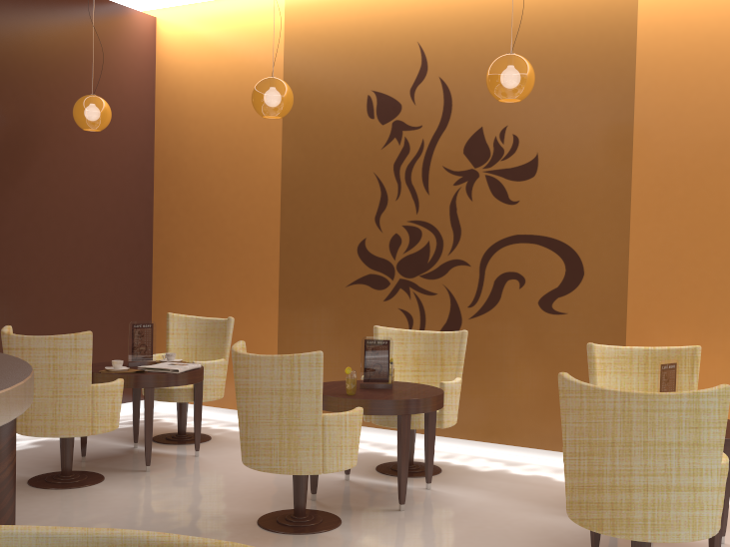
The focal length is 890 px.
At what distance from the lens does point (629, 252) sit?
633 centimetres

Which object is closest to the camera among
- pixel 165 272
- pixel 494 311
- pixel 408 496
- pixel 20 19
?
pixel 408 496

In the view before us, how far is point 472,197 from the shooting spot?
6.97 m

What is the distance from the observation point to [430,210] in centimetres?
715

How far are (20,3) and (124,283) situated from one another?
258 cm

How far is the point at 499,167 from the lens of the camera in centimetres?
685

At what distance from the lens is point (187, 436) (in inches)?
285

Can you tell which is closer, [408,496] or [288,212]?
[408,496]

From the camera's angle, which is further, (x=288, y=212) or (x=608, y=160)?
(x=288, y=212)

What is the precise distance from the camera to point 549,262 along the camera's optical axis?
6640 millimetres

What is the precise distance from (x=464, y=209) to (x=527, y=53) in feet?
4.17

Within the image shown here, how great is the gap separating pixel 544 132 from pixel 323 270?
2247mm

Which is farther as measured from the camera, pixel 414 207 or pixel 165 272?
pixel 165 272

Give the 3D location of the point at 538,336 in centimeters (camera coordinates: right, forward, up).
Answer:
(132, 668, -48)

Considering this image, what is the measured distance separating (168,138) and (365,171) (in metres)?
2.25

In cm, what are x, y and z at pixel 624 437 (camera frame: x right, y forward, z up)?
(108, 363, -68)

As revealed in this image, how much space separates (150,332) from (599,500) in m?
3.92

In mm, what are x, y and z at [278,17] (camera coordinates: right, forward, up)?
(-766, 7929, 2264)

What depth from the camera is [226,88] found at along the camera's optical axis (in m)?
8.23

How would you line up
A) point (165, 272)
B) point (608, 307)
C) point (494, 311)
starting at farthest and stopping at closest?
point (165, 272), point (494, 311), point (608, 307)

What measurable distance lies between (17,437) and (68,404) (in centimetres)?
202

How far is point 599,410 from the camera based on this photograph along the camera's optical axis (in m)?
3.69

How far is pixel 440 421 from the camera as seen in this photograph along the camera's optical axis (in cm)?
610
